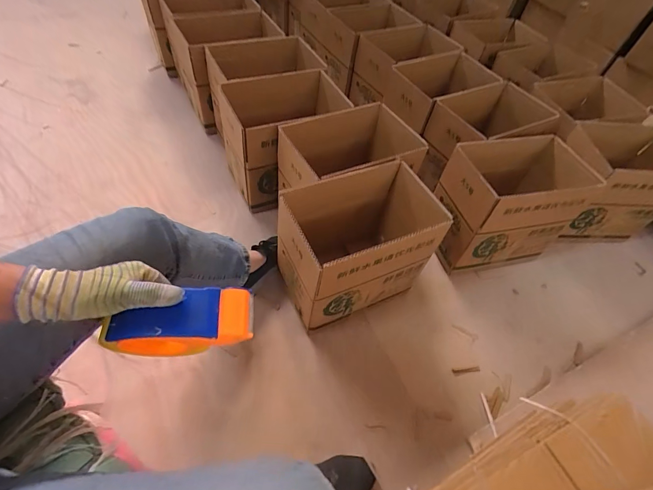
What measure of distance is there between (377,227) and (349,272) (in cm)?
25.9

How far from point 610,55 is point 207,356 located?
1956 mm

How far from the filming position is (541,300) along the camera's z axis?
100.0cm

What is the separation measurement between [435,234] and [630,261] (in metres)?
0.85

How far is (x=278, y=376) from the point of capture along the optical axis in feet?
2.66

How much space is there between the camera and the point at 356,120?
0.92 m

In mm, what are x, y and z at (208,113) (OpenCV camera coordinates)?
(-482, -538, 1426)

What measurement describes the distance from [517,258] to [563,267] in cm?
17.5

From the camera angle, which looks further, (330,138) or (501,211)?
(330,138)

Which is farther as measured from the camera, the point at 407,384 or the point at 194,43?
the point at 194,43

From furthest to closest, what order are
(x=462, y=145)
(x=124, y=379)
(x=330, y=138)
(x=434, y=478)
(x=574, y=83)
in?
(x=574, y=83), (x=330, y=138), (x=462, y=145), (x=124, y=379), (x=434, y=478)

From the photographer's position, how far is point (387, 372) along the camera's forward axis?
2.742 ft

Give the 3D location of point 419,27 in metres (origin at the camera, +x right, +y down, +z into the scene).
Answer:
(0.319, -0.746, 1.203)

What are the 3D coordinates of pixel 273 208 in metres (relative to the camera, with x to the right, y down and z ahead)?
(-0.170, -0.117, 1.121)

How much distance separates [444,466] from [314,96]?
1019 mm

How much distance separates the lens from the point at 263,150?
0.97 metres

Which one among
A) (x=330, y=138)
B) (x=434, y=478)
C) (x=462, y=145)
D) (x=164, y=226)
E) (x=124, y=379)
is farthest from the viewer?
(x=330, y=138)

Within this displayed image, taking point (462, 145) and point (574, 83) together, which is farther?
point (574, 83)

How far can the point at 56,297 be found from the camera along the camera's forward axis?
35.1 cm

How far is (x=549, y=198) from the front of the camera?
0.80m

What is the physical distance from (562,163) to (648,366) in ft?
1.86

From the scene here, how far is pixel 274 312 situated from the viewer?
90.8 centimetres

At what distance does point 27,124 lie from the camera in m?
1.39
